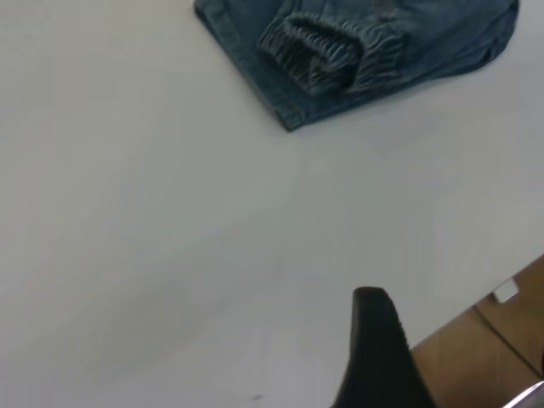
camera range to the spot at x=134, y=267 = 44.5 centimeters
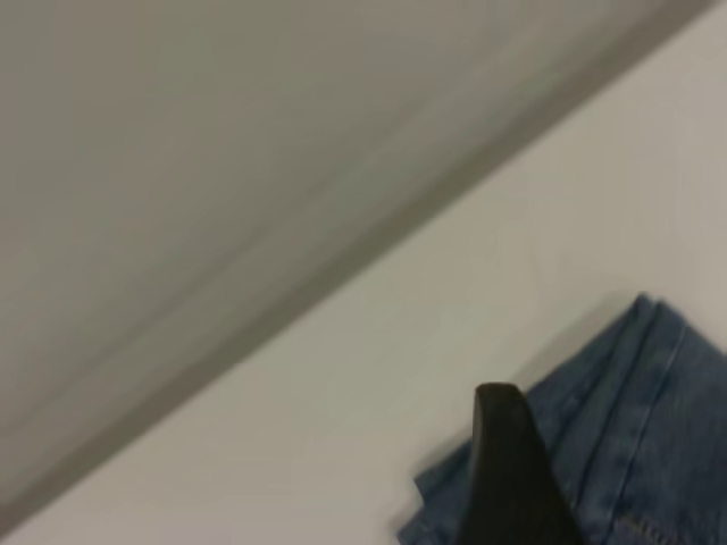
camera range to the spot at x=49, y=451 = 60.0 centimeters
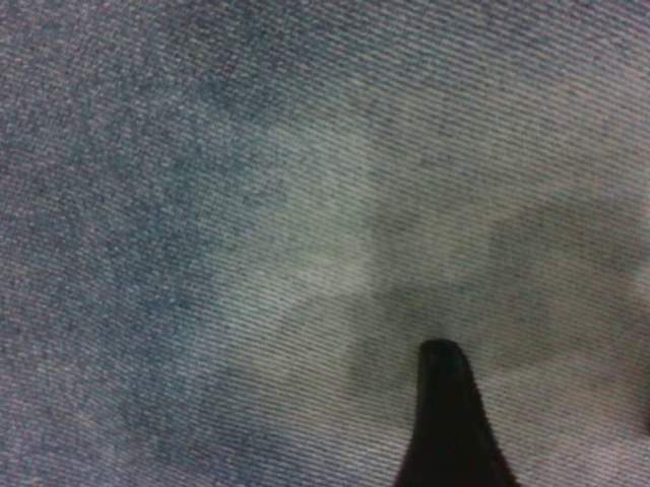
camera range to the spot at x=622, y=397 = 13.1 centimeters
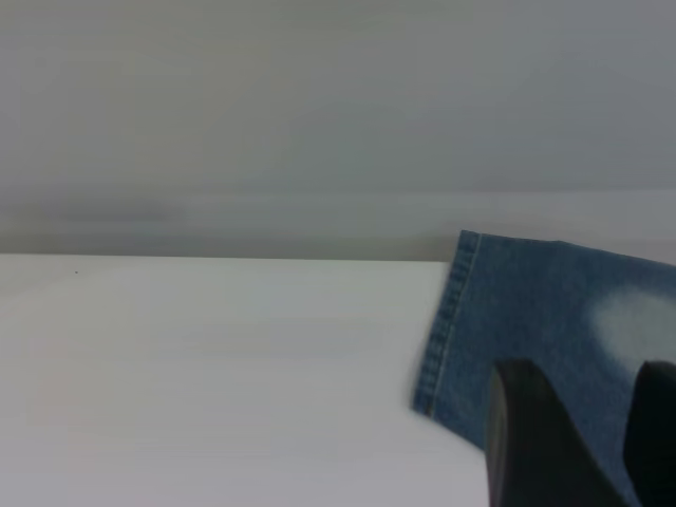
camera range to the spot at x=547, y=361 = 52.1 centimeters
